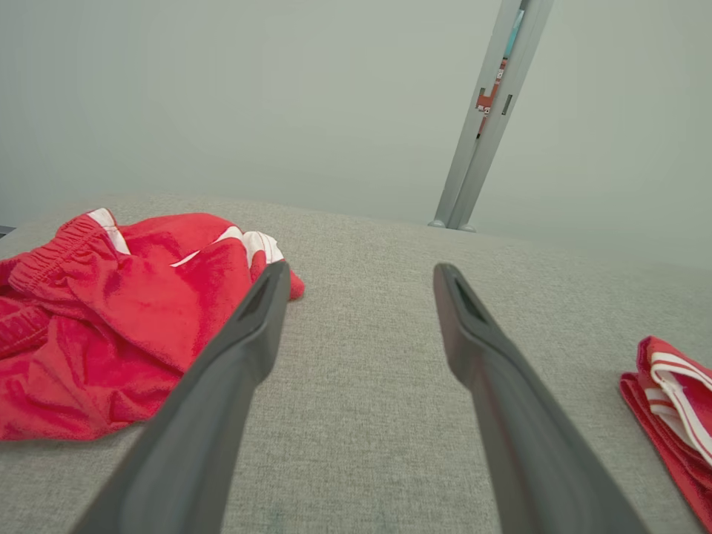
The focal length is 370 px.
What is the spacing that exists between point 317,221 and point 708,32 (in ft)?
2.42

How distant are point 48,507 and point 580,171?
84.4 cm

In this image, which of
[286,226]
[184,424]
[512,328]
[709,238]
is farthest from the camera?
[709,238]

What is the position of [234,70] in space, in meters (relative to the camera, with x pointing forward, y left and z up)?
(0.591, 0.204, 0.333)

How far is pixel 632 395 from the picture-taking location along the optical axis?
0.25 metres

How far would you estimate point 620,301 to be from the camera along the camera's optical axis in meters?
0.36

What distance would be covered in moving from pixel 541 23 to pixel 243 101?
1.672ft

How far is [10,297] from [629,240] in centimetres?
100.1

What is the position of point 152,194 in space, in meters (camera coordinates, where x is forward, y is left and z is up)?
(0.404, 0.233, 0.083)

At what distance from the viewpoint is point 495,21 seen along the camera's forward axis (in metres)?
0.56

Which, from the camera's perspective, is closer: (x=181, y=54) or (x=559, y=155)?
(x=181, y=54)

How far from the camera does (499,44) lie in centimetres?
57.7

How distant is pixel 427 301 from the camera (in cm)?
29.9

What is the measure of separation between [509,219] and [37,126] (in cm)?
94.0

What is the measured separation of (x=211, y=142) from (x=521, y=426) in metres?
0.72

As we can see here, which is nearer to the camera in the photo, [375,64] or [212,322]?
[212,322]

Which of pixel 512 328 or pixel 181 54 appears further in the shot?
pixel 181 54

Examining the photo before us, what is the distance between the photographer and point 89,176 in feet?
2.26

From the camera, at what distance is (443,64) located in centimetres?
59.1

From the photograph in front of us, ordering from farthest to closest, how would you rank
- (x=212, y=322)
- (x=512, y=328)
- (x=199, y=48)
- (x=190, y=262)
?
(x=199, y=48), (x=512, y=328), (x=190, y=262), (x=212, y=322)

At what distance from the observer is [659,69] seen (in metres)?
0.60

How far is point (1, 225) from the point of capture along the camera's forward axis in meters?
0.75

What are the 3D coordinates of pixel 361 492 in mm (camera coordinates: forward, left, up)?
(177, -3, -109)
